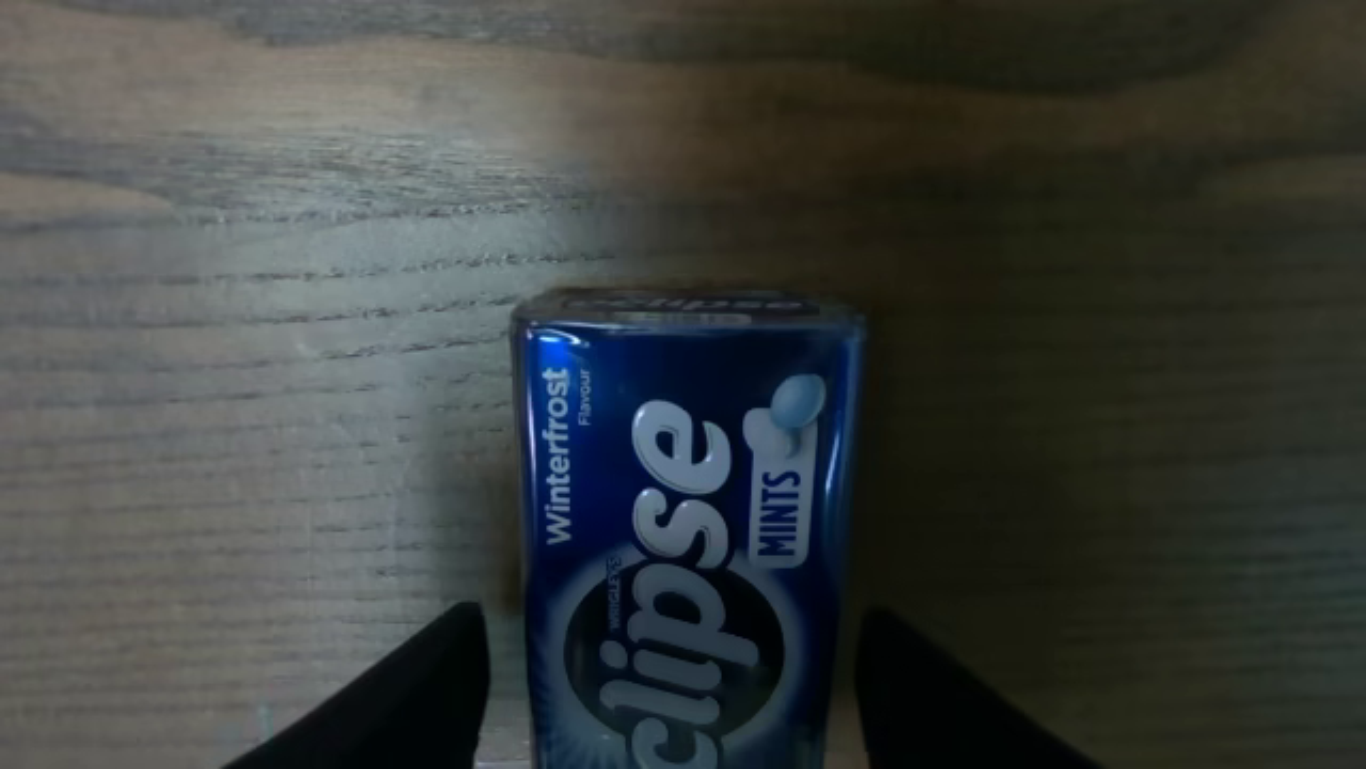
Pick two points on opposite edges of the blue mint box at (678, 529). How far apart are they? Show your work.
Physical size: about 3.5 cm
Endpoints: (523, 529), (846, 529)
Size in the image = 846 - 523 = 323 px
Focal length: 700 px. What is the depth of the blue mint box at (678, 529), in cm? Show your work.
Distance from the camera = focal length * physical size / size in the image = 700 * 3.5 / 323 = 7.6 cm
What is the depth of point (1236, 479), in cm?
10.3
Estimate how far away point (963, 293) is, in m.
0.09
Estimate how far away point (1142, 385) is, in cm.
9.8
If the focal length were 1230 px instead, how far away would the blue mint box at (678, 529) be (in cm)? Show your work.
Distance from the camera = focal length * physical size / size in the image = 1230 * 3.5 / 323 = 13.3 cm
